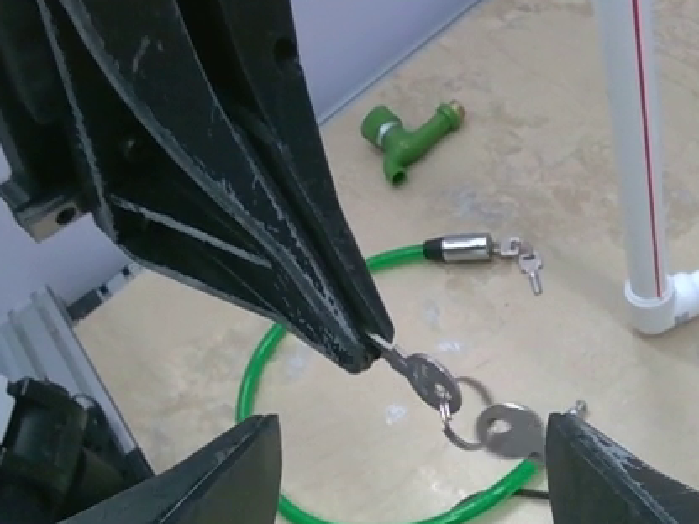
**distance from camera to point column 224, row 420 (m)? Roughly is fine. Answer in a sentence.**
The camera sees point column 224, row 420 at a depth of 0.62 m.

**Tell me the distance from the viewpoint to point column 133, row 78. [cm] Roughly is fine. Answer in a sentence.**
The z-distance from the camera to point column 133, row 78 is 15 cm.

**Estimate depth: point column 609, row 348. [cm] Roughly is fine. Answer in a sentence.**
Point column 609, row 348 is at a depth of 52 cm.

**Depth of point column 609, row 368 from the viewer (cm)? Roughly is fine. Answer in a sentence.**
Along the camera's viewing axis, point column 609, row 368 is 51 cm out.

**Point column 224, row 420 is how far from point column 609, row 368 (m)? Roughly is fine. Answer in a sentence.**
distance from point column 609, row 368 to point column 224, row 420 is roughly 0.32 m

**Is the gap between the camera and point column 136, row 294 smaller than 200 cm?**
Yes

